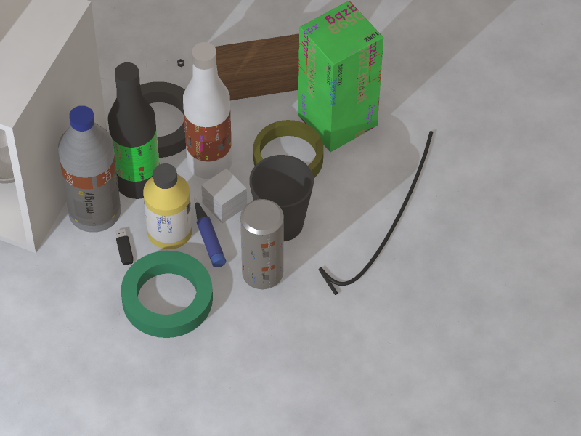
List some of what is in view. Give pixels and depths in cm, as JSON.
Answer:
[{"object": "block", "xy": [224, 195], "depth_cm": 251.3}]

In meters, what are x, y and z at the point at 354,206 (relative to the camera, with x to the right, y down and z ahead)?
(0.083, -0.016, 2.556)

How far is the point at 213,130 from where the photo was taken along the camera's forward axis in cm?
249.2

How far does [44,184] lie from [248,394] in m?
0.371

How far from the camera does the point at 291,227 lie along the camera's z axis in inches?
98.21

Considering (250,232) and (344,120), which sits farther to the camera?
(344,120)

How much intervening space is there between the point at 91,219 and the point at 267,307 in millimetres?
256

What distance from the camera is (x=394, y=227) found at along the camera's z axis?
2533 millimetres

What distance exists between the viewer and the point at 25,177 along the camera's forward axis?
7.817 feet

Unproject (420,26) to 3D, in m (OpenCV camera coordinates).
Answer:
(0.182, -0.268, 2.727)

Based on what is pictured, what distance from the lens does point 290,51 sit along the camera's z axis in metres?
2.630

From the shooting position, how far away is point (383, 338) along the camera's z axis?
2.444 meters

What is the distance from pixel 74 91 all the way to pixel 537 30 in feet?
2.244

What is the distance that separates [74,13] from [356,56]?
361mm

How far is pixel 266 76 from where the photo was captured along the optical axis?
2625 millimetres

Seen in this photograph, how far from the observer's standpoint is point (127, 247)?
2.509m

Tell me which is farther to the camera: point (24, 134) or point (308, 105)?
point (308, 105)
